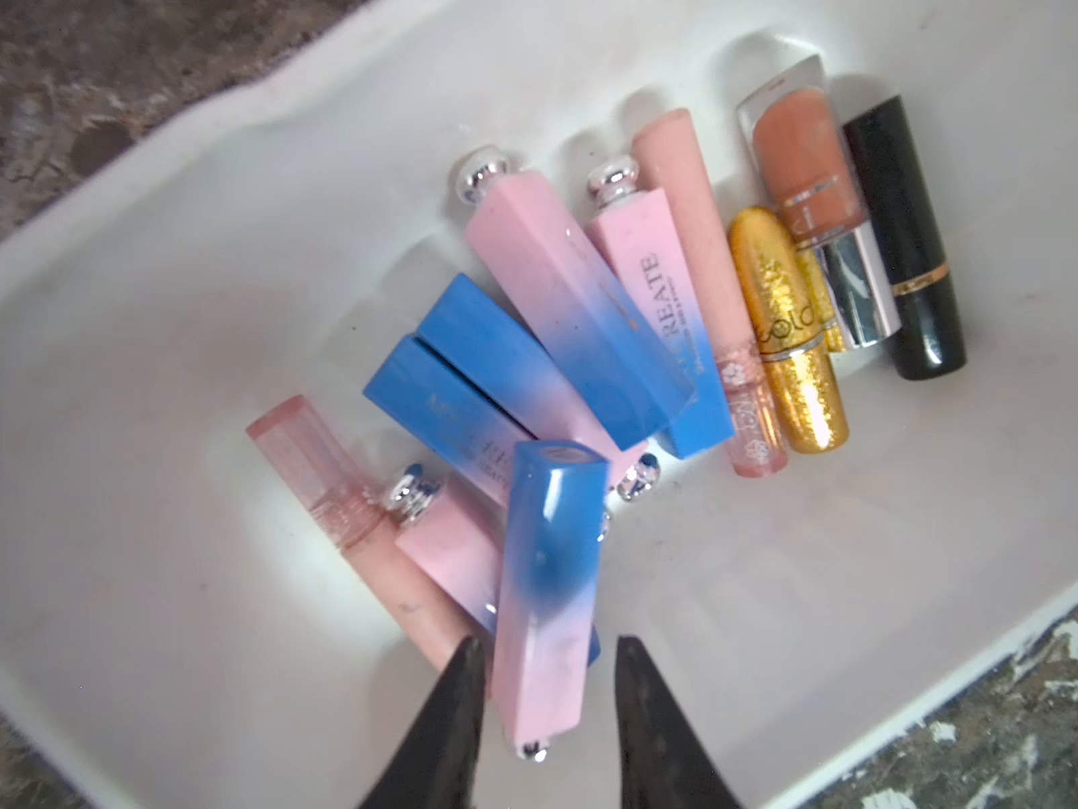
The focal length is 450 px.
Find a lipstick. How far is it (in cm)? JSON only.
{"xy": [926, 349], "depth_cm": 14.2}
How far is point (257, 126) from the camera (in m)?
0.066
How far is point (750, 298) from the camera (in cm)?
13.6
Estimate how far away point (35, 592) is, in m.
0.080
